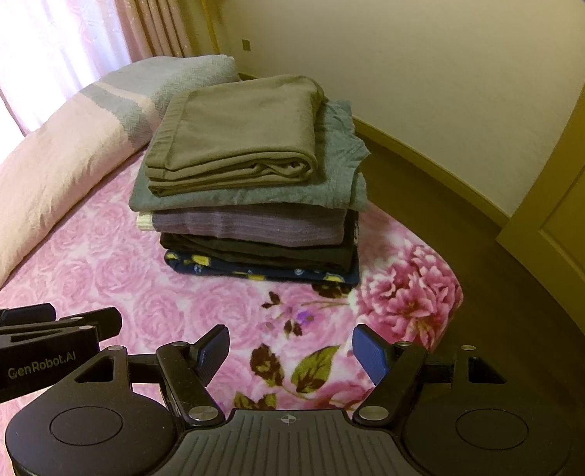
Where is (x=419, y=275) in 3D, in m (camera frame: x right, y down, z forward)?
(0.192, 0.054, 0.406)

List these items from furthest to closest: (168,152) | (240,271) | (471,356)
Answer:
1. (240,271)
2. (168,152)
3. (471,356)

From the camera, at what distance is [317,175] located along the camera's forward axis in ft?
0.913

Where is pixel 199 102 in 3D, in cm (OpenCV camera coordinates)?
(-10.9, -16.4, 30.5)

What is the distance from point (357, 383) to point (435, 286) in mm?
185

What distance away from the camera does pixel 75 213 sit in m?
0.598

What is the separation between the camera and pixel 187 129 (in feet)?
0.958

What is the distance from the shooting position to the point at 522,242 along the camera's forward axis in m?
0.885

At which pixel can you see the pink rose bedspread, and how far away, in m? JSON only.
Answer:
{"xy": [107, 271], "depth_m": 0.482}

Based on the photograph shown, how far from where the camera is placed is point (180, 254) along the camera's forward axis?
41.3 centimetres

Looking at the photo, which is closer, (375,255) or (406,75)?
(375,255)

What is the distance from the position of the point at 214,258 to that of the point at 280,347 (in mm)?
157

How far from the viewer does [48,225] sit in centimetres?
55.2

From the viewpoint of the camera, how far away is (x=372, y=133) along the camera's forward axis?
135.9cm

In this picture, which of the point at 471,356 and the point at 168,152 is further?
the point at 168,152

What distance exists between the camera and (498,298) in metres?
0.879

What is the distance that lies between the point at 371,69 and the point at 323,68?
0.304 m

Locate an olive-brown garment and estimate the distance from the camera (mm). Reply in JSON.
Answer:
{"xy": [239, 135], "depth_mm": 272}

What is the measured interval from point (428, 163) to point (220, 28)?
163.9 centimetres
